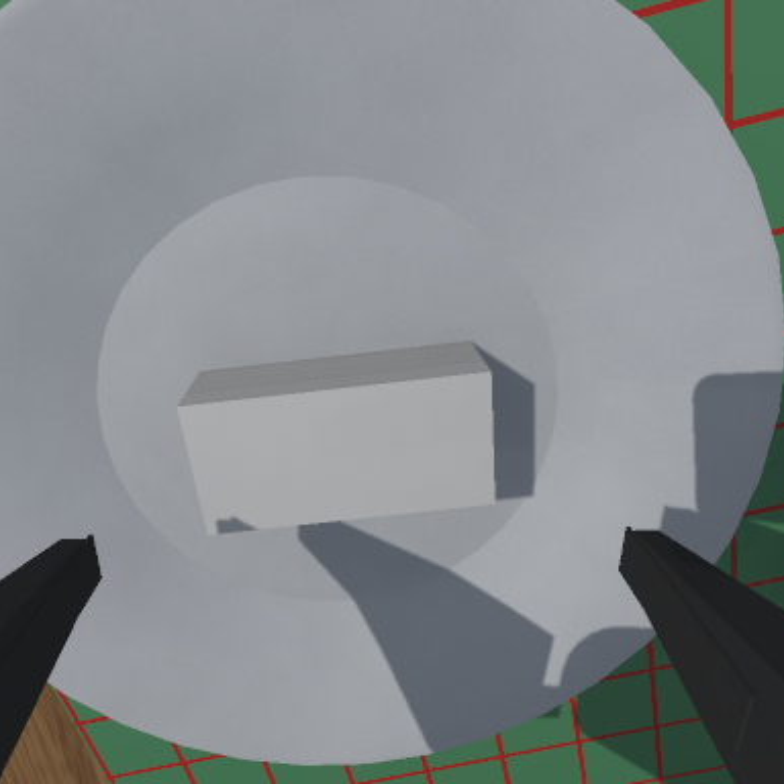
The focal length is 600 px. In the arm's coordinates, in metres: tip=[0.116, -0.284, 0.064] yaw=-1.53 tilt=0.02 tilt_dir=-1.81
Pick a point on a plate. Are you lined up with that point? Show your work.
Plate: at (313, 233)
Spot straight below the gripper: (356, 476)
Gap right in the picture ≈ -0.009 m
Gap up in the picture ≈ 0.051 m
Picture right, in the arm's axes = (cos(yaw), sin(yaw)) = (cos(-1.53), sin(-1.53)) = (0.041, -0.999)
Picture up, in the arm's axes = (-sin(yaw), cos(yaw)) = (0.999, 0.041)
Move = gap right × picture right + gap up × picture up = -0.009 × (0.041, -0.999) + 0.051 × (0.999, 0.041) = (0.051, 0.011) m
New position = tip + move = (0.116, -0.284) + (0.051, 0.011) = (0.167, -0.273) m
Length of the move = √(0.051² + 0.011²) = 0.052 m
Lined up (within 0.02 m)? 0.052 ≥ 0.02, so no
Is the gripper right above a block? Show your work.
Block: at (341, 437)
Spot straight below the gripper: (356, 476)
Gap right in the picture ≈ -0.003 m
Gap up in the picture ≈ 0.009 m
Picture right, in the arm's axes = (cos(yaw), sin(yaw)) = (cos(-1.53), sin(-1.53)) = (0.041, -0.999)
Picture up, in the arm's axes = (-sin(yaw), cos(yaw)) = (0.999, 0.041)
Move = gap right × picture right + gap up × picture up = -0.003 × (0.041, -0.999) + 0.009 × (0.999, 0.041) = (0.009, 0.003) m
New position = tip + move = (0.116, -0.284) + (0.009, 0.003) = (0.125, -0.281) m
Length of the move = √(0.009² + 0.003²) = 0.009 m
Lined up (within 0.02 m)? 0.009 < 0.02, so yes
